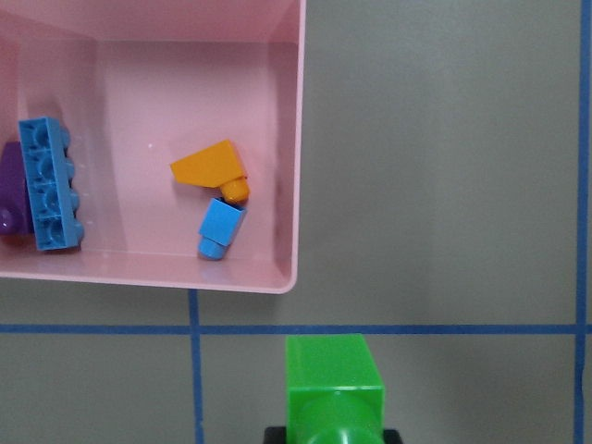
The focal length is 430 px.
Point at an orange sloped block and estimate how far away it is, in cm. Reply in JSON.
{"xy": [215, 166], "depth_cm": 41.3}
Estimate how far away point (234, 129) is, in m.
0.44
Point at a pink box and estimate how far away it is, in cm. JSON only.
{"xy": [151, 80], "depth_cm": 44.5}
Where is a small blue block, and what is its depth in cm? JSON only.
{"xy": [223, 219], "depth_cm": 41.4}
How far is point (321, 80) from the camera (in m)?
0.43
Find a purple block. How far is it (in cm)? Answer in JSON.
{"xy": [15, 208], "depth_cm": 42.1}
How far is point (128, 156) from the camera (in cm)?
45.2
